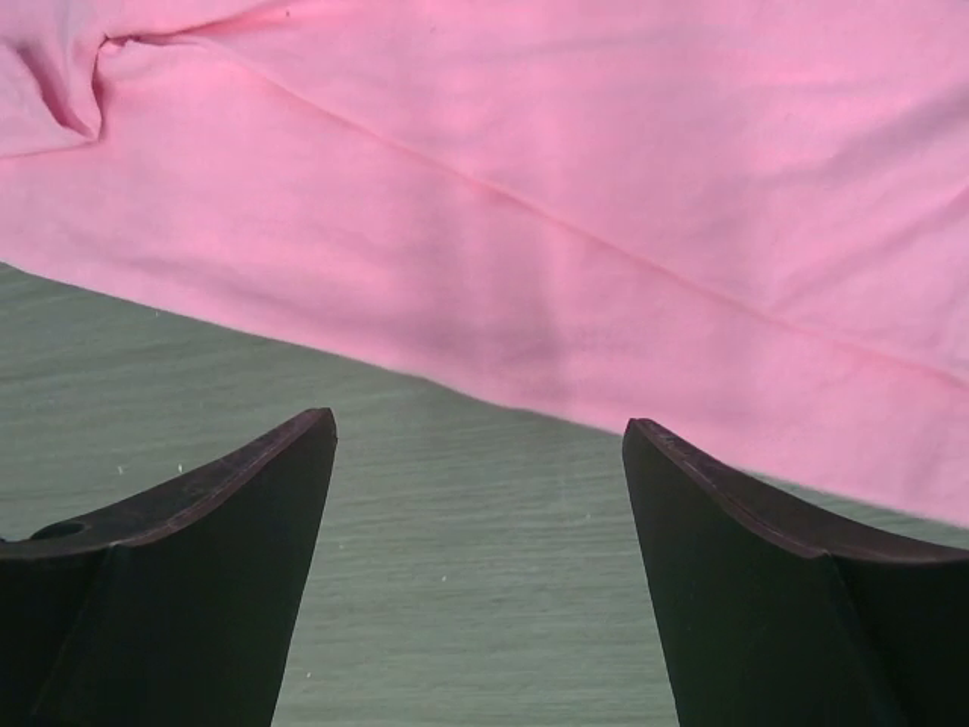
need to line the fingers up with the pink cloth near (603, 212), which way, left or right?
right

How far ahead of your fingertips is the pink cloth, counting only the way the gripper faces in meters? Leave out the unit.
0.128

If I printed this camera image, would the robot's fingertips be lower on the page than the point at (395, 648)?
no

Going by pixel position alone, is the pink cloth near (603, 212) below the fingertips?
no

